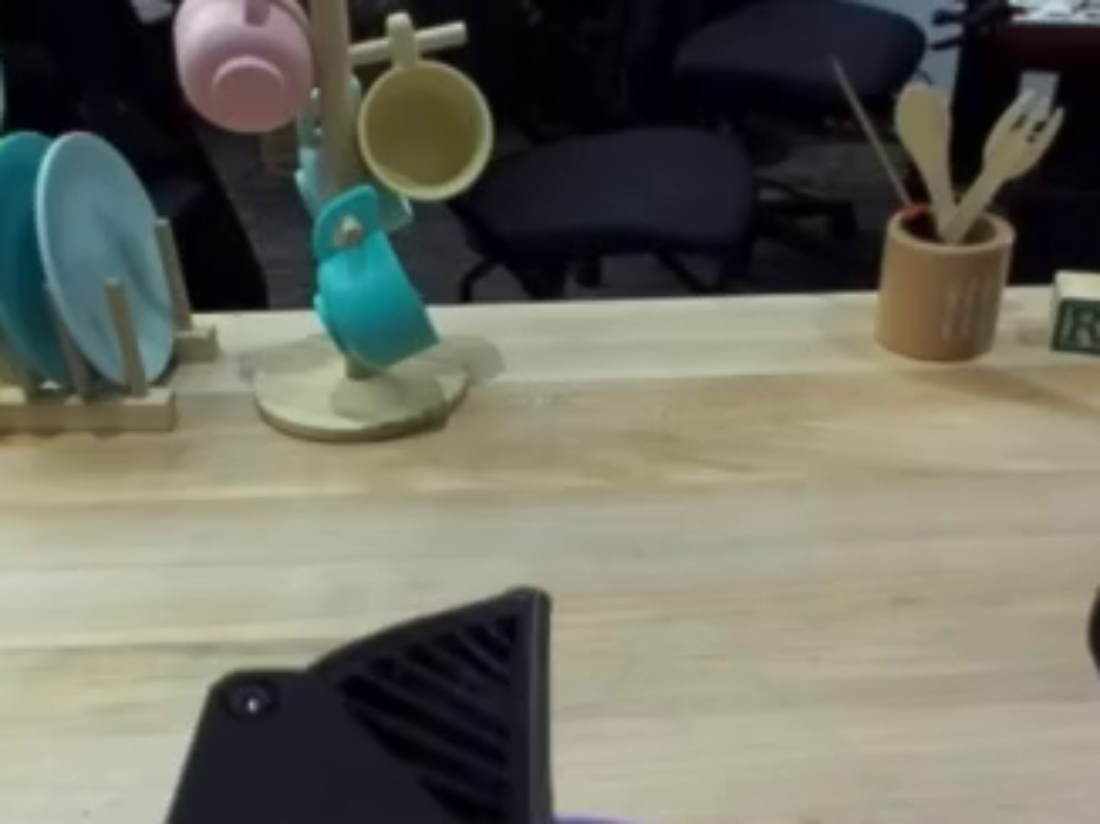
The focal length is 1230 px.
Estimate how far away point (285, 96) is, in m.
0.50
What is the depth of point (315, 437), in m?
0.56
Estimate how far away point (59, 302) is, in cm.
52.0
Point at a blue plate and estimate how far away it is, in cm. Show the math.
Pixel: (11, 265)
Opposite edges: (7, 137), (29, 359)
Apparent size = sqrt((29 - 7)^2 + (359 - 137)^2) = 223 px
Physical size ≈ 9.5 cm
Distance from the camera = focal length * physical size / apparent size = 1230 * 9.5 / 223 = 52.4 cm
